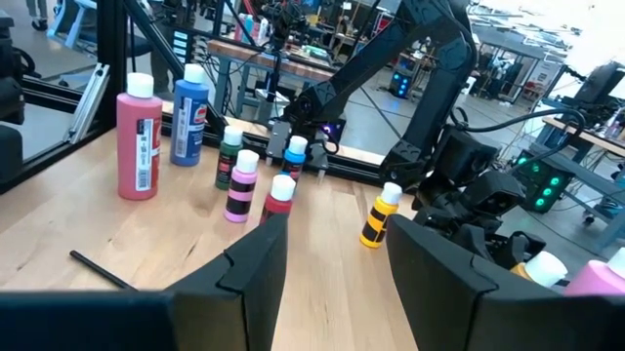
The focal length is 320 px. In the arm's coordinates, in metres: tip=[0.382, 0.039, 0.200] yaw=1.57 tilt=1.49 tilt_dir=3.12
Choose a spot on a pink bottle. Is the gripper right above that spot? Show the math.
Pink bottle: at (140, 106)
Spot straight below the gripper: below the image
Error right in the image ~ -0.199 m
Error up in the image ~ 0.273 m
Image right, in the arm's axes = (cos(yaw), sin(yaw)) = (cos(1.57), sin(1.57)) = (0.001, 1.000)
Image up, in the arm's axes = (-sin(yaw), cos(yaw)) = (-1.000, 0.001)
Move = error right * image right + error up * image up = -0.199 * (0.001, 1.000) + 0.273 * (-1.000, 0.001) = (-0.273, -0.199) m
Goal = tip + move = (0.382, 0.039) + (-0.273, -0.199) = (0.109, -0.160) m
Distance to move = sqrt((-0.273)**2 + (-0.199)**2) = 0.338 m
Lined up (within 0.02 m)? 0.338 >= 0.02, so no
